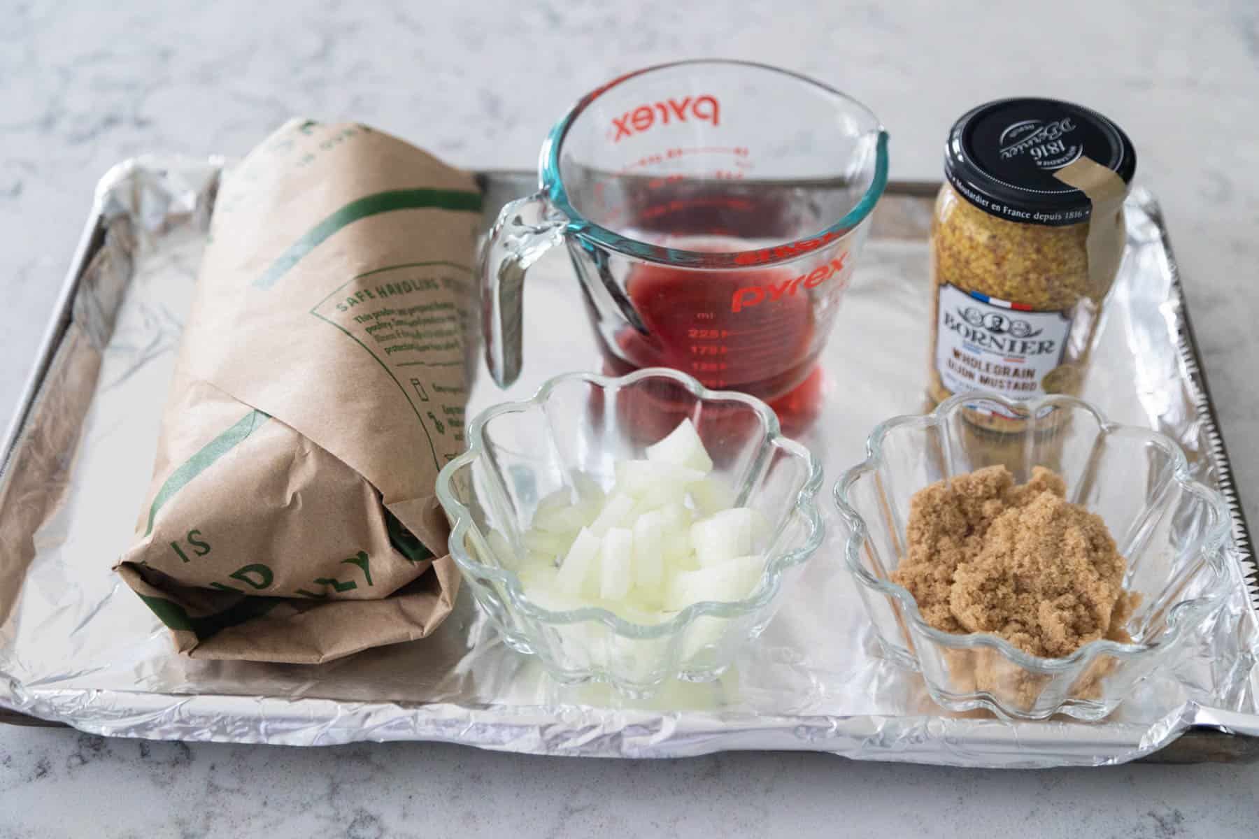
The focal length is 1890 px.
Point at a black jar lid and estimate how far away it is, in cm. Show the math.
Location: (1030, 157)
Endpoints: (944, 162), (1136, 152)
Size in the image = sqrt((1136 - 944)**2 + (162 - 152)**2) = 192 px
Actual size ~ 5.4 cm
Depth = focal length * actual size / size in the image = 1890 * 5.4 / 192 = 53.2 cm
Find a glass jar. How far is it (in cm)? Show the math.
Location: (1024, 248)
Endpoints: (988, 424), (1054, 102)
Size in the image = sqrt((1054 - 988)**2 + (424 - 102)**2) = 329 px
Actual size ~ 9.3 cm
Depth = focal length * actual size / size in the image = 1890 * 9.3 / 329 = 53.4 cm
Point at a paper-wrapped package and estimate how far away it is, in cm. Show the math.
Location: (314, 404)
Endpoints: (264, 657), (366, 128)
Size in the image = sqrt((366 - 264)**2 + (657 - 128)**2) = 539 px
Actual size ~ 15.0 cm
Depth = focal length * actual size / size in the image = 1890 * 15.0 / 539 = 52.6 cm
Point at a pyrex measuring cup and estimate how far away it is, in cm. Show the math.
Location: (696, 223)
Endpoints: (485, 294), (885, 159)
Size in the image = sqrt((885 - 485)**2 + (294 - 159)**2) = 422 px
Actual size ~ 13.4 cm
Depth = focal length * actual size / size in the image = 1890 * 13.4 / 422 = 60.0 cm
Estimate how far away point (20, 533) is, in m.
0.553
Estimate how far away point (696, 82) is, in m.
0.615
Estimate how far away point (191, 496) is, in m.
0.503
